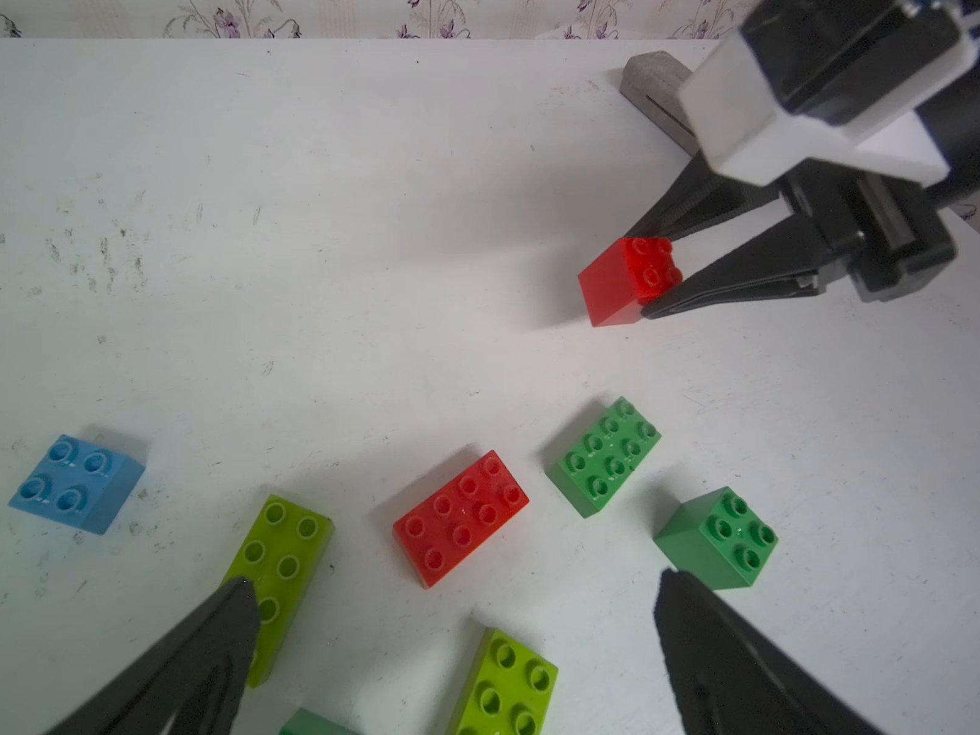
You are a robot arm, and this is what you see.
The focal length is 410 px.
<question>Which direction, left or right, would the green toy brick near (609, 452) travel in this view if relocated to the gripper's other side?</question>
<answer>left</answer>
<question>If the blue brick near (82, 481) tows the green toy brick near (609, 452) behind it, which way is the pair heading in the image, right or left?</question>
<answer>left</answer>
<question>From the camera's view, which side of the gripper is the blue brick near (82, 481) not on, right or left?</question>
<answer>right</answer>
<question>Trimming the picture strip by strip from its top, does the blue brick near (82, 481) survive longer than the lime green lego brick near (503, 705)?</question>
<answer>no</answer>
